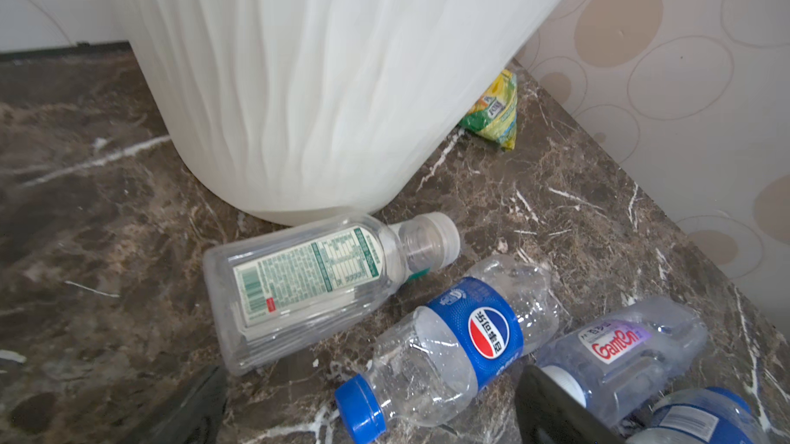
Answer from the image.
Vertically in the image, from the Pepsi bottle @ (441, 353) to the green-yellow snack packet @ (488, 119): up or down? Up.
To avoid the green-yellow snack packet @ (488, 119), does the gripper go right or left? Left.
Is the end effector's horizontal position to the right of the Pepsi bottle @ (441, 353)? No.
Seen from the camera, does the Pepsi bottle @ (441, 353) have to move closer or farther to get over to the green-yellow snack packet @ (488, 119)? Farther.
